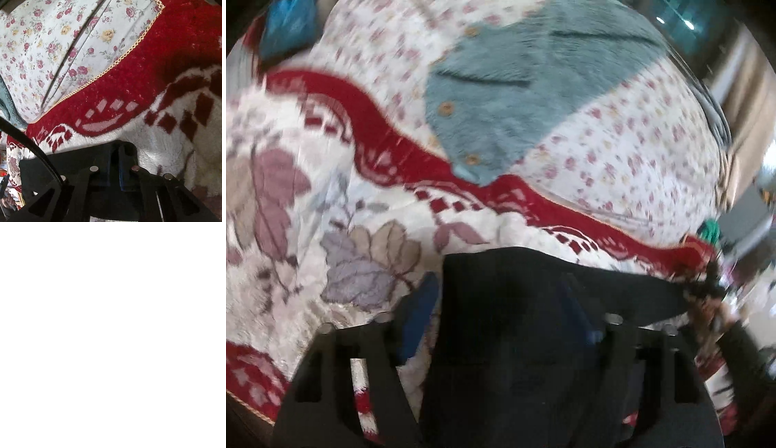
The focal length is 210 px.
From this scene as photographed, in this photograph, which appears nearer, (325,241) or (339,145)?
(325,241)

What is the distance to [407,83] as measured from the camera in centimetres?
31.8

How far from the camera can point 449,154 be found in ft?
1.279

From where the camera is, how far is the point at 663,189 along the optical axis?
510 millimetres

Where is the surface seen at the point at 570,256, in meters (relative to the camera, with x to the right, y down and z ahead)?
(0.120, 0.052, 0.333)

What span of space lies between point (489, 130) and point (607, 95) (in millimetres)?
301

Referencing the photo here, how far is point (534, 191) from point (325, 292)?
41.1 centimetres

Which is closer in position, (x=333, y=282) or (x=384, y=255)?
(x=333, y=282)

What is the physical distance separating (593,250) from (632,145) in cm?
31.3

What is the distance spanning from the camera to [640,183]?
47.9 centimetres

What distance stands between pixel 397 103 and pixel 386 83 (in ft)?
0.184

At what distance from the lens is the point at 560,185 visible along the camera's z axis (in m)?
0.448

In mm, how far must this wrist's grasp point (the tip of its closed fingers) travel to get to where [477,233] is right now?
159

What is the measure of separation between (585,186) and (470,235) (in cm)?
31.0

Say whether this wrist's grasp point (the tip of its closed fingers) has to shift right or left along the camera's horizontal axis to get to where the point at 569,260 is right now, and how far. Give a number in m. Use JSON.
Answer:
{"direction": "right", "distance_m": 0.114}

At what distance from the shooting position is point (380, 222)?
23.9 centimetres

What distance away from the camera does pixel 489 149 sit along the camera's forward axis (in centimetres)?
37.7

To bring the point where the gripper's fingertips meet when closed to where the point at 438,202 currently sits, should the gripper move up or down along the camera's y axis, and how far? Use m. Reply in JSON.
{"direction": "up", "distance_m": 0.068}

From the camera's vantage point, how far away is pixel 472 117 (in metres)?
0.352

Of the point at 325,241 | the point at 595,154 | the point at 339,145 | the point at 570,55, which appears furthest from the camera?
the point at 595,154

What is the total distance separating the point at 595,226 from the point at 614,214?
0.085 meters

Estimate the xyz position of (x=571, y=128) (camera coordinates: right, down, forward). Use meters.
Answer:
(0.159, -0.209, 0.404)

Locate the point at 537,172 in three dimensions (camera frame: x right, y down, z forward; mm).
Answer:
(81, -110, 429)

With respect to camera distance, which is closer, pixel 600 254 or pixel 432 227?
pixel 432 227

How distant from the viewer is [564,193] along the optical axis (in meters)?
0.457

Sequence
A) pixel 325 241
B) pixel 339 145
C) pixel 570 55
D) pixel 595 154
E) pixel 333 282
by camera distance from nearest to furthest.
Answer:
pixel 333 282, pixel 325 241, pixel 339 145, pixel 570 55, pixel 595 154

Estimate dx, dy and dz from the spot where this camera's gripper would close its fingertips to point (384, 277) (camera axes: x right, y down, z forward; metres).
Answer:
(-0.118, 0.019, 0.064)
